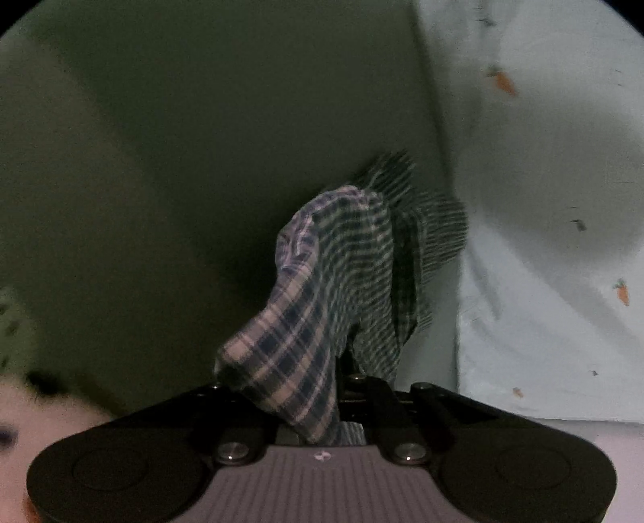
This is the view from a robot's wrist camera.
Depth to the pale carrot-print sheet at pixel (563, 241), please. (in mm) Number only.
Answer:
460
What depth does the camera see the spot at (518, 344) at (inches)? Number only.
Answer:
25.9
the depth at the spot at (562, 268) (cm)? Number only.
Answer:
48.8
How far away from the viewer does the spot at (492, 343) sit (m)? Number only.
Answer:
0.712
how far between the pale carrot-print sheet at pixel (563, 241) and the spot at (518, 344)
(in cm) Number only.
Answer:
31.4
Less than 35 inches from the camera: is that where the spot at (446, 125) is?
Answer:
Yes.
